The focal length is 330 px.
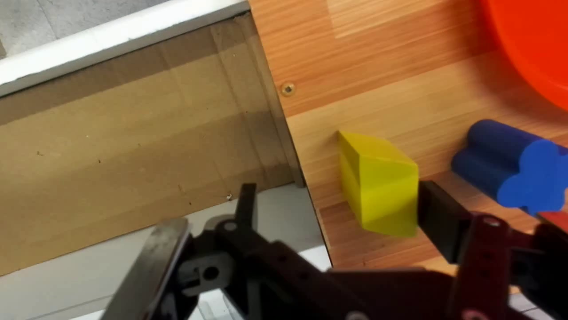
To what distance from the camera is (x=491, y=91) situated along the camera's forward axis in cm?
17.3

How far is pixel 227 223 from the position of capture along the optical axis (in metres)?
0.116

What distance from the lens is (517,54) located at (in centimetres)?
15.5

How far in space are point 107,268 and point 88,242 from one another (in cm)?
5.2

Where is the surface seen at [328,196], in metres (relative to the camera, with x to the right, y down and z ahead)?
(0.026, 0.020, 0.191)

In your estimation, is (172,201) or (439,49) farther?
(172,201)

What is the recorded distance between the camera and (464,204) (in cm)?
19.8

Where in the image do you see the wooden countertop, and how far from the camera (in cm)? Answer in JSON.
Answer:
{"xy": [381, 67], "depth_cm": 16.5}

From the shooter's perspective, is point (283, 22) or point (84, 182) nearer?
point (283, 22)

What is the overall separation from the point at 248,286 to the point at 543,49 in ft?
0.601

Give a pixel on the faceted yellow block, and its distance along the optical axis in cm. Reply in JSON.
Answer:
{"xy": [385, 193], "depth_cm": 14.4}

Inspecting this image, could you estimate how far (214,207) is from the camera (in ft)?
0.987

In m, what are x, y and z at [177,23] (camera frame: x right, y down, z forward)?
(-0.053, -0.068, 0.160)

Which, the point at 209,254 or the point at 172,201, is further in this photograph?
the point at 172,201

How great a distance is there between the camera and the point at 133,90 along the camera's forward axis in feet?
0.842

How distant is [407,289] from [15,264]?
375 mm

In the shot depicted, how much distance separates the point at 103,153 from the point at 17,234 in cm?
12.5

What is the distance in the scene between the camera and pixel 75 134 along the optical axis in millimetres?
268

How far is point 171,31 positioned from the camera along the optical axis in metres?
0.179
